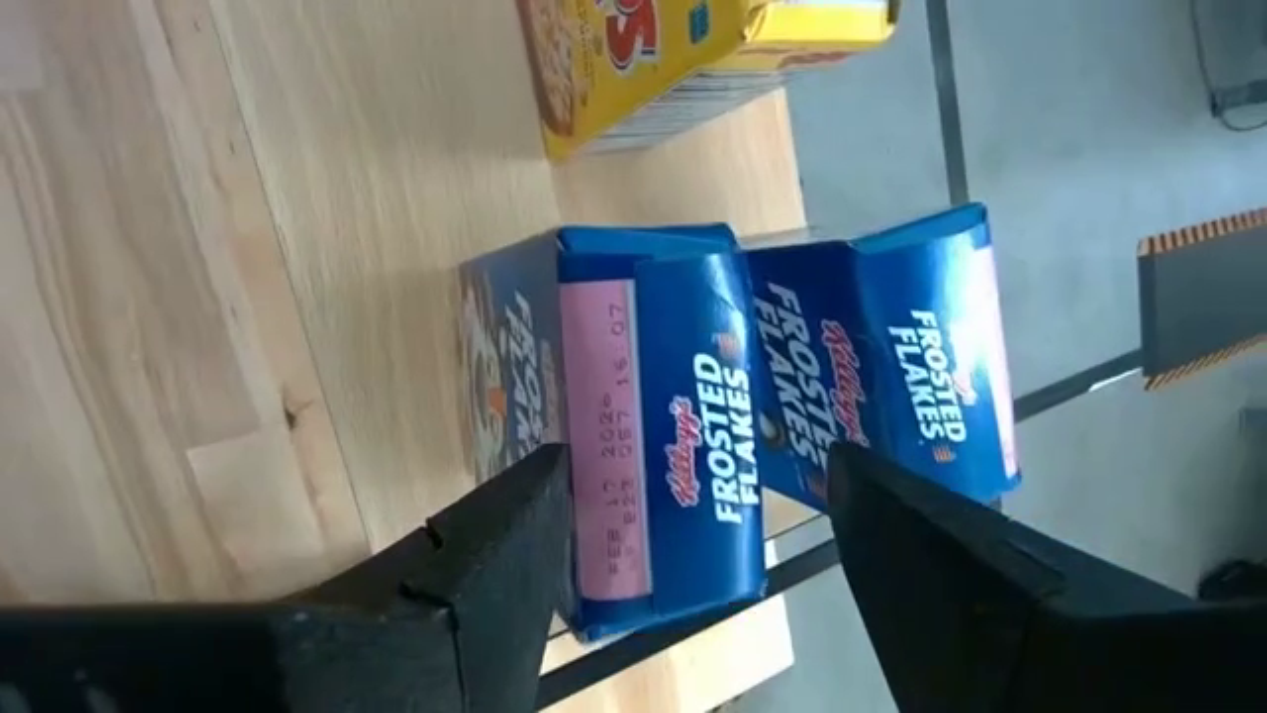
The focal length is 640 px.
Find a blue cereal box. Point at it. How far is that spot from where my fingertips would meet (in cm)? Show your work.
Where the fingertips would meet: at (707, 466), depth ≈ 10.9 cm
Blue cereal box: at (877, 305), depth ≈ 13.5 cm
Ahead = object depth − fingertip depth = 13.5 − 10.9 = 2.6 cm
Right of the fingertips ≈ 3.8 cm
Down from the fingertips ≈ -2.9 cm
Total distance = √(ahead² + right² + down²) = √(2.6² + 3.8² + (-2.9)²) = 5.4 cm
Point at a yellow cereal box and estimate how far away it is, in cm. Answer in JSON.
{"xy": [648, 66], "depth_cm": 14.9}
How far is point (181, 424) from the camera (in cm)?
30.7
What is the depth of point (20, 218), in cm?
27.6
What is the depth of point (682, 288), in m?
0.110
